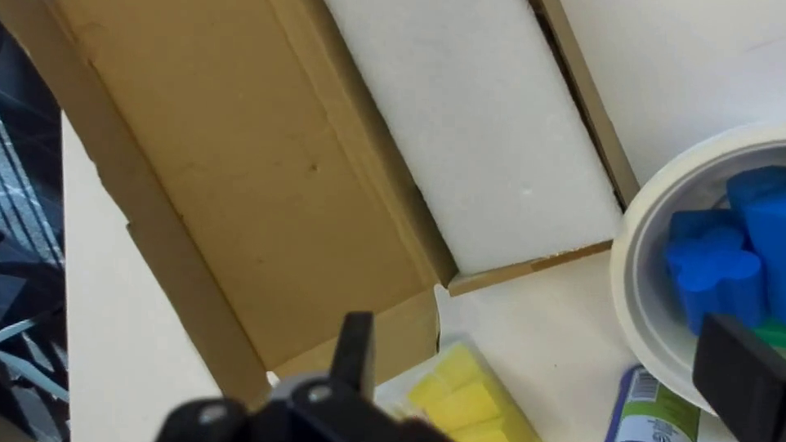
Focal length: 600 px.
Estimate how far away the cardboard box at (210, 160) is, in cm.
33.3
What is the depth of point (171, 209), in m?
0.35
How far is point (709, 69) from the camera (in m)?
0.31
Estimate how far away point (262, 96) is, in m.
0.35
